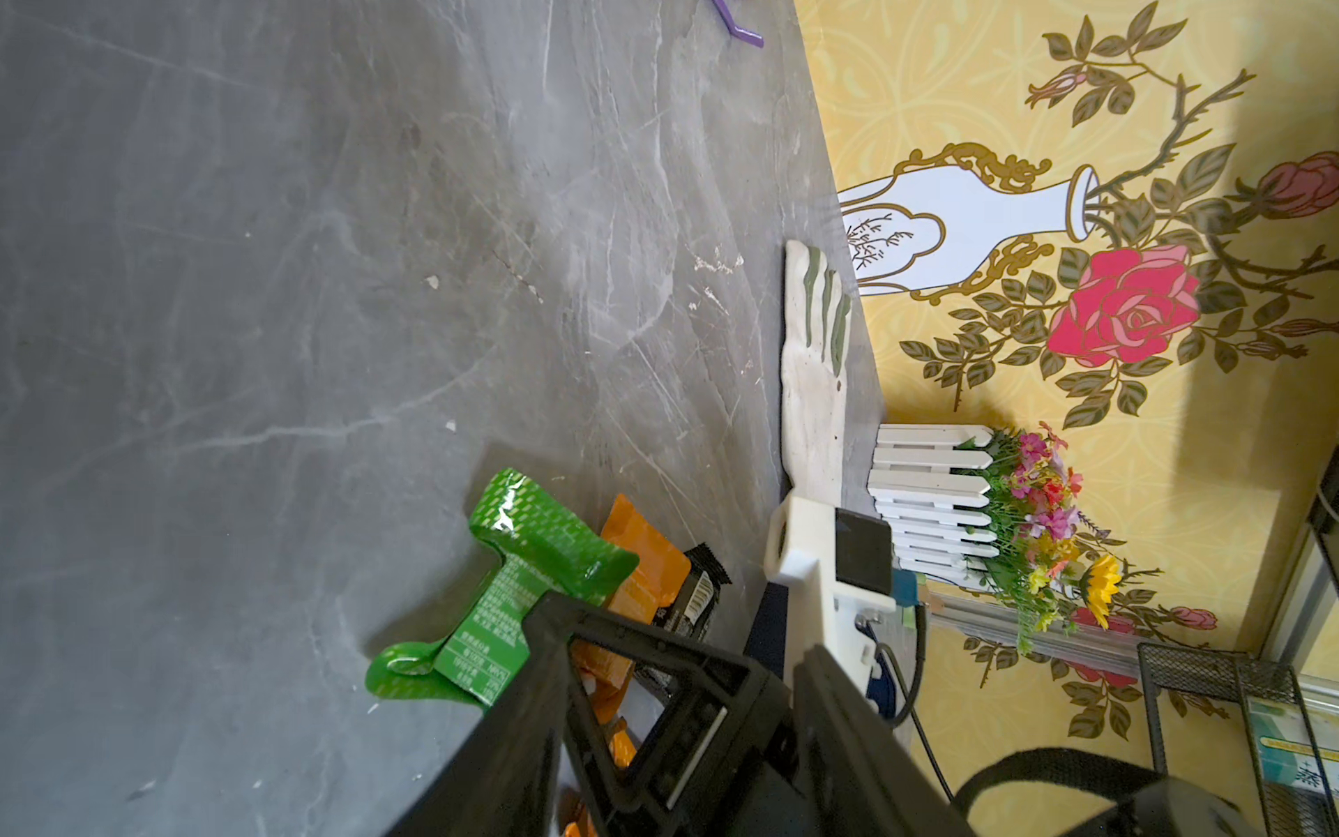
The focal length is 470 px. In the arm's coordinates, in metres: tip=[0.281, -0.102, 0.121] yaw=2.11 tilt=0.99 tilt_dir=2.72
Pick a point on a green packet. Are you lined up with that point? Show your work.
Green packet: pixel (551, 550)
Going straight down, the gripper lands at: (422, 563)
Gap right in the image ≈ 0.043 m
Gap up in the image ≈ -0.001 m
Image right, in the arm's axes = (cos(yaw), sin(yaw)) = (cos(2.11), sin(2.11)) = (-0.513, 0.858)
Image up, in the arm's axes = (-sin(yaw), cos(yaw)) = (-0.858, -0.513)
Move = gap right × image right + gap up × image up = 0.043 × (-0.513, 0.858) + (-0.001) × (-0.858, -0.513) = (-0.021, 0.037) m
New position = tip + move = (0.281, -0.102) + (-0.021, 0.037) = (0.260, -0.065) m
Distance to move = √((-0.021)² + 0.037²) = 0.043 m
Lined up (within 0.02 m)? 0.043 ≥ 0.02, so no
